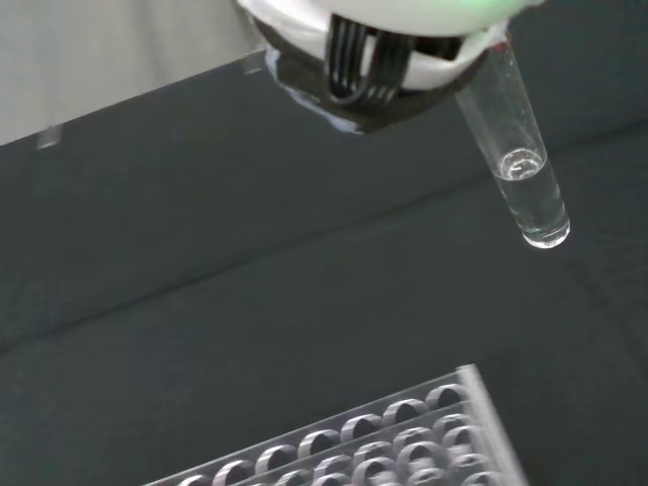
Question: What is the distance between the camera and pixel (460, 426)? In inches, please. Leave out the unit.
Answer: 13.4

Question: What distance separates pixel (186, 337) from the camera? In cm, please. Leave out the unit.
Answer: 49.9

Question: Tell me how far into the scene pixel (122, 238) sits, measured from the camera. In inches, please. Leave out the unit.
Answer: 23.6

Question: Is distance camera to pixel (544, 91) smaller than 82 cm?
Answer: Yes

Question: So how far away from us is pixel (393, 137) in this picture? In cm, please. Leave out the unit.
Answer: 59.6

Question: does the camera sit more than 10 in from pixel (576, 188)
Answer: Yes

